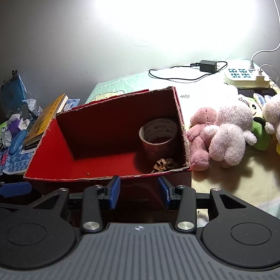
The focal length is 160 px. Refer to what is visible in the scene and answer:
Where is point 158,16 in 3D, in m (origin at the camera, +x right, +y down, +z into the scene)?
(0.076, -0.500, 0.504)

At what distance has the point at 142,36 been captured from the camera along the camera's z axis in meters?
0.58

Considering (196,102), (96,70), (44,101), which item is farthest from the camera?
(44,101)

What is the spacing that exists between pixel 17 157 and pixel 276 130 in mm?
890

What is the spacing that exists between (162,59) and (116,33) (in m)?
0.23

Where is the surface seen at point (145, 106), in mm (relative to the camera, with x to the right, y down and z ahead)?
(11, -73, 347)

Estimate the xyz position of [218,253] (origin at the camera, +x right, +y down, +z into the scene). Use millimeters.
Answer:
(26, 37, 38)

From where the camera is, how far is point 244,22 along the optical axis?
0.45 m

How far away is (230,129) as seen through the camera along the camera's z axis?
0.26m

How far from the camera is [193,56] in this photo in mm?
623

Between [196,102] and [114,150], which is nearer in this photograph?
[114,150]

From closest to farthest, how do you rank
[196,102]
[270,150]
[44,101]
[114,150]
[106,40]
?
[270,150] → [114,150] → [196,102] → [106,40] → [44,101]

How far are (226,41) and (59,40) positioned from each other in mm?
768

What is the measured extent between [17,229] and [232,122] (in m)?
0.32

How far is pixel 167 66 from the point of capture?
2.210 feet

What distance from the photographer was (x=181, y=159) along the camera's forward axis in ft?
1.04

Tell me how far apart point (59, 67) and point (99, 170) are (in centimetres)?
63.2

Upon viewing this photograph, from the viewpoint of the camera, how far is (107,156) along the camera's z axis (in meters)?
0.41

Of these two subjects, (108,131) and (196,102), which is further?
(196,102)

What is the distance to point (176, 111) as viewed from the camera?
0.35 m

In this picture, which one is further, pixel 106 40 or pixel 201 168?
pixel 106 40

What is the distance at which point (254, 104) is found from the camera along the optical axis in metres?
0.29

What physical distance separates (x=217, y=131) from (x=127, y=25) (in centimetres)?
56.6
